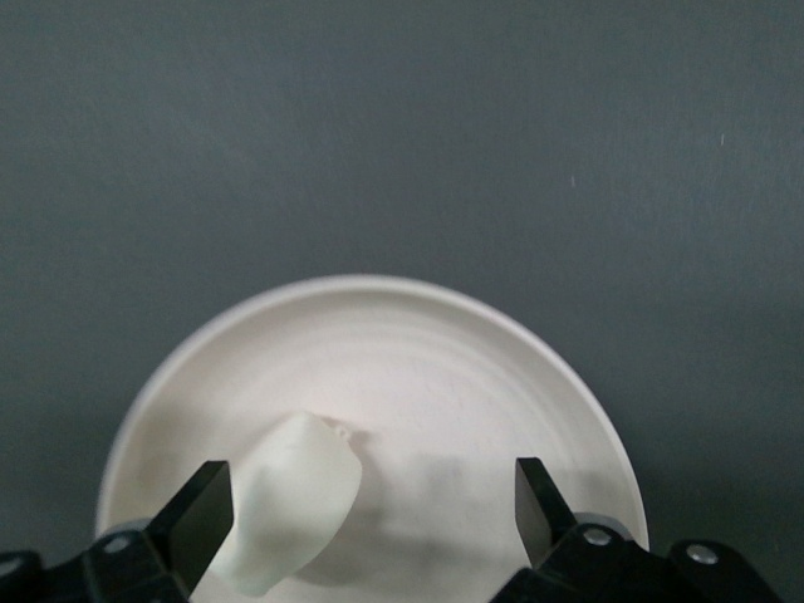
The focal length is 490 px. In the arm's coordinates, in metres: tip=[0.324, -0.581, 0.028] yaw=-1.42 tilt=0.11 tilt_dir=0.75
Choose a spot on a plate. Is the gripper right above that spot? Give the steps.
Plate: pixel (445, 390)
Where the gripper would land: (385, 462)
Offset right in the picture ≈ 0.025 m
Offset up in the picture ≈ 0.029 m
Picture right, in the arm's axes = (cos(yaw), sin(yaw)) = (cos(-1.42), sin(-1.42)) = (0.150, -0.989)
Picture up, in the arm's axes = (-sin(yaw), cos(yaw)) = (0.989, 0.150)
Move = offset right · picture right + offset up · picture up = 0.025 · (0.150, -0.989) + 0.029 · (0.989, 0.150) = (0.032, -0.020) m
Goal = tip + move = (0.324, -0.581) + (0.032, -0.020) = (0.356, -0.601) m
Length of the move = √(0.032² + (-0.020)²) = 0.038 m
Lined up (within 0.02 m)? 0.038 ≥ 0.02, so no
